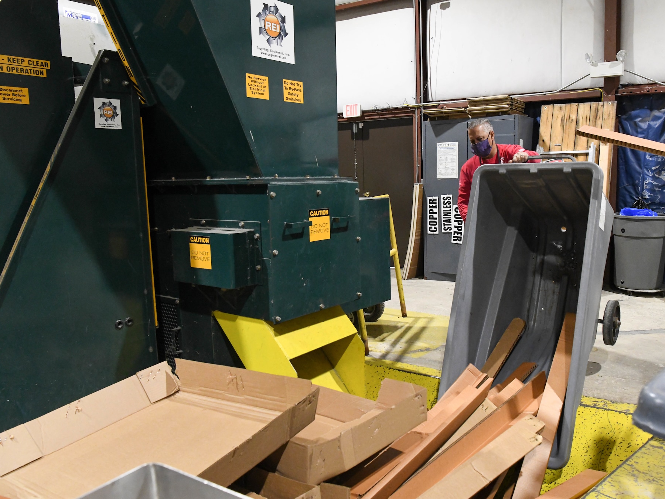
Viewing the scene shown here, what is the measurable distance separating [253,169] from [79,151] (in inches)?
25.8

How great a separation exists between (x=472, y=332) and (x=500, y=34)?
15.4 ft

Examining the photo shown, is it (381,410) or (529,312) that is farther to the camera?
(529,312)

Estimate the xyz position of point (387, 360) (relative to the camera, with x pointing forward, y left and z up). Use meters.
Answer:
(3.31, -0.34, -0.68)

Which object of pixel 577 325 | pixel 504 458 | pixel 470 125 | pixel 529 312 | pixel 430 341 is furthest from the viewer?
pixel 470 125

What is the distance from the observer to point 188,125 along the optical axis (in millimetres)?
2120

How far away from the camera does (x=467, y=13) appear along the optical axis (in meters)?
6.26

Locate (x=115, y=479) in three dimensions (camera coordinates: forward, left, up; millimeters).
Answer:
(1008, 405, -429)

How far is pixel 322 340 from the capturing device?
7.41 ft

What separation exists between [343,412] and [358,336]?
24.2 inches

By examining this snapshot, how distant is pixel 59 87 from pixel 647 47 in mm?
5487

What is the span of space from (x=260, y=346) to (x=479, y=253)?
1.12m

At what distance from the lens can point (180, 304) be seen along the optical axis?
2328mm

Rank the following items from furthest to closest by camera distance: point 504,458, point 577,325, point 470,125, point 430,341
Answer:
point 470,125, point 430,341, point 577,325, point 504,458

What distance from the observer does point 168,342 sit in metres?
2.40

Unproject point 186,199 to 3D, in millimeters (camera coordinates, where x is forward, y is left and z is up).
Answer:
(2251, 608, 209)

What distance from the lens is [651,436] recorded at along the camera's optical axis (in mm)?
2002

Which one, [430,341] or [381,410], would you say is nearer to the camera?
[381,410]

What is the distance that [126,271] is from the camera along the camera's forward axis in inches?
87.2

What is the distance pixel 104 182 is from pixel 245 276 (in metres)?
0.68

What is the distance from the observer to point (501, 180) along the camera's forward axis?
251 cm

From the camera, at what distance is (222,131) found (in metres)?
2.02

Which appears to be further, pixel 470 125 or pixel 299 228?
pixel 470 125
